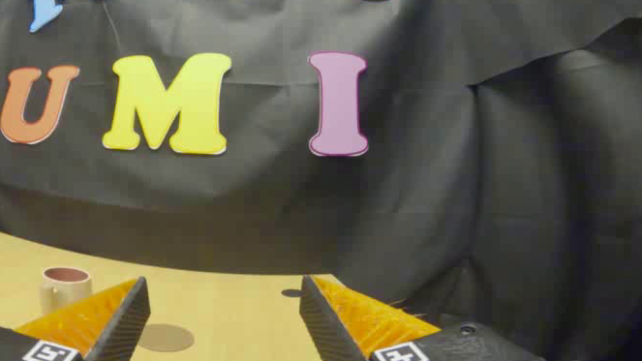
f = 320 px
Measured from the camera, the surface at (258, 1) is 81.8 centimetres away.
In camera coordinates, the round brown coaster at (165, 338) has a depth of 38.3 centimetres.
From the viewpoint of this photo, the surface at (242, 262) is 78.6 centimetres away.
Looking at the surface at (285, 25) and the surface at (131, 238), what sits nearer the lens is the surface at (131, 238).
Looking through the camera, the surface at (381, 111) is about 83.0 centimetres away.
From the lens, the surface at (15, 95) is about 64.1 centimetres away.
The depth at the surface at (181, 18) is 77.6 centimetres.
